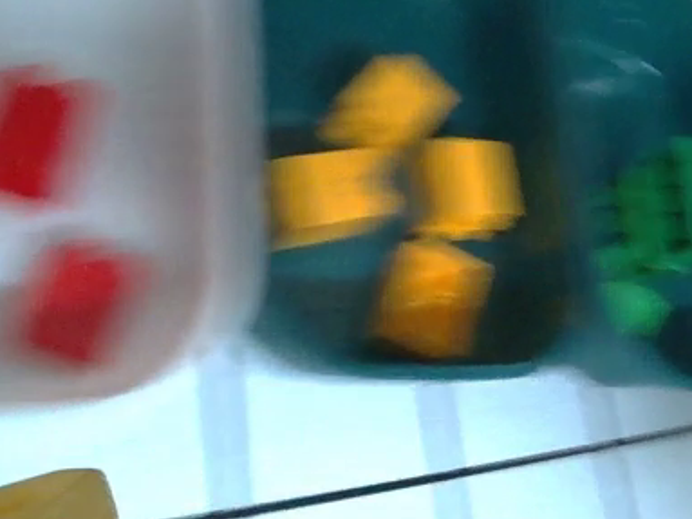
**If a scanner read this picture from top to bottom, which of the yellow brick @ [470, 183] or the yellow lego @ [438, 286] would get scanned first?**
the yellow brick

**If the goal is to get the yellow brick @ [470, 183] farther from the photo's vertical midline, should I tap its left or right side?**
left

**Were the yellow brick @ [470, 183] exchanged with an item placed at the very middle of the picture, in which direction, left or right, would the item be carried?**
right

